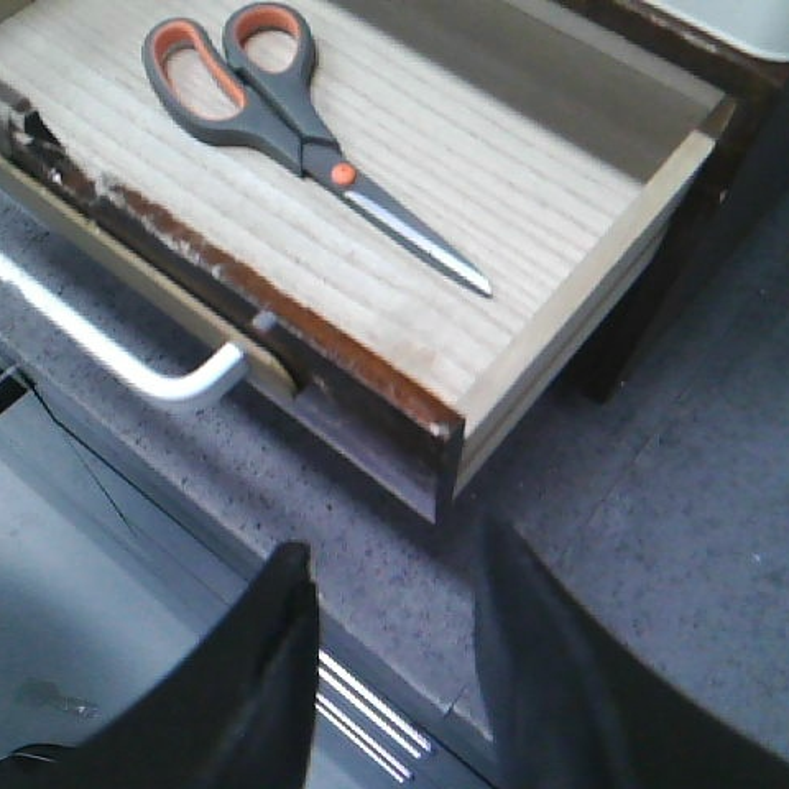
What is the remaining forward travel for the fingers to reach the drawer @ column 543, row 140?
Something like 257 mm.

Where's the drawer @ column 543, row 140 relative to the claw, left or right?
Hmm, right.

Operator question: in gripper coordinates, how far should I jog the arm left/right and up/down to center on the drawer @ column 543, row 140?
It's 61 mm right and 44 mm up in the gripper's frame.

